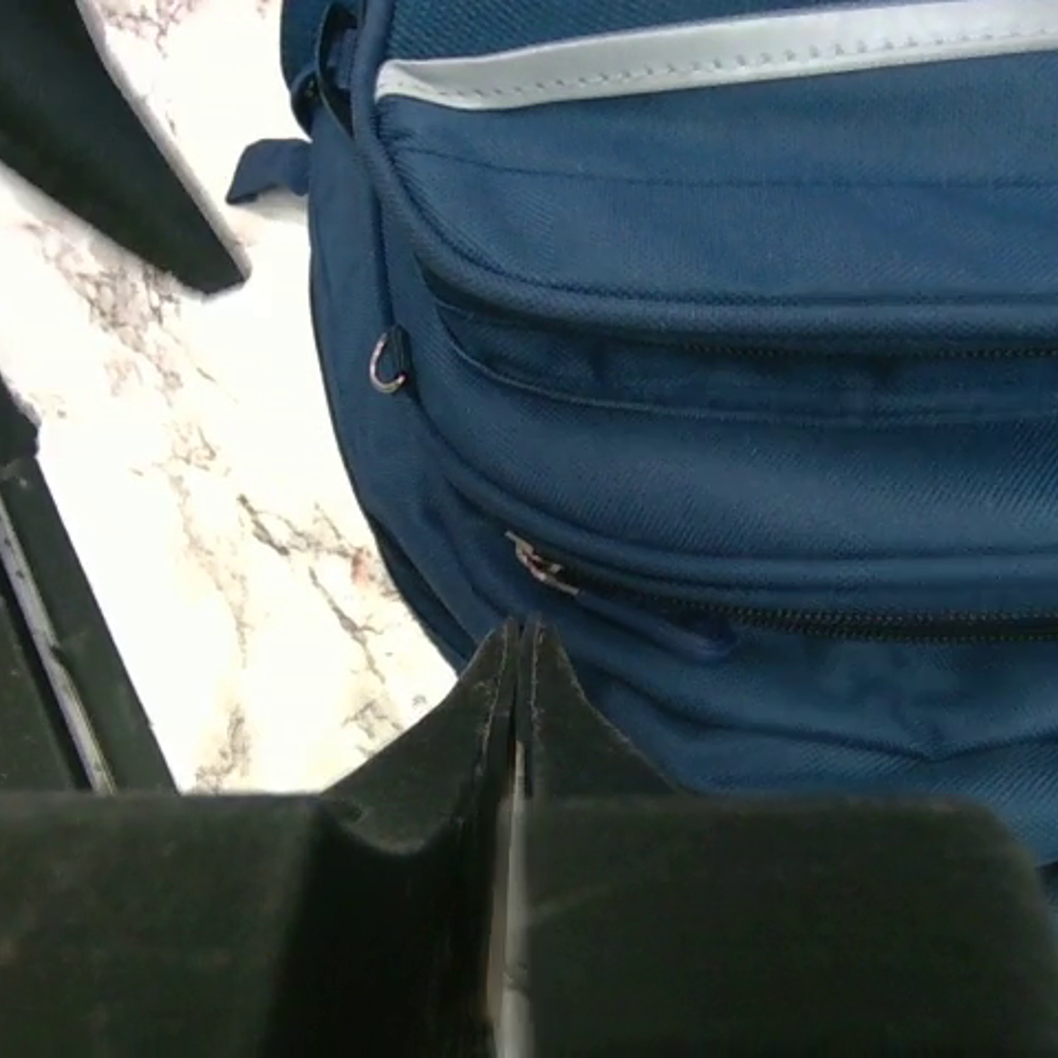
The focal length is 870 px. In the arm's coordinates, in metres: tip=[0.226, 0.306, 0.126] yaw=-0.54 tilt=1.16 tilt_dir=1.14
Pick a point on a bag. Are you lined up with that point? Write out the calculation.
Bag: pixel (796, 347)
Spot straight below the gripper: (633, 700)
Offset right in the image ≈ 0.049 m
Offset up in the image ≈ 0.046 m
Image right, in the arm's axes = (cos(yaw), sin(yaw)) = (cos(-0.54), sin(-0.54)) = (0.858, -0.514)
Image up, in the arm's axes = (-sin(yaw), cos(yaw)) = (0.514, 0.858)
Move = offset right × image right + offset up × image up = 0.049 × (0.858, -0.514) + 0.046 × (0.514, 0.858) = (0.066, 0.014) m
New position = tip + move = (0.226, 0.306) + (0.066, 0.014) = (0.292, 0.320) m
Distance to move = √(0.066² + 0.014²) = 0.067 m
Lined up (within 0.02 m)? 0.067 ≥ 0.02, so no
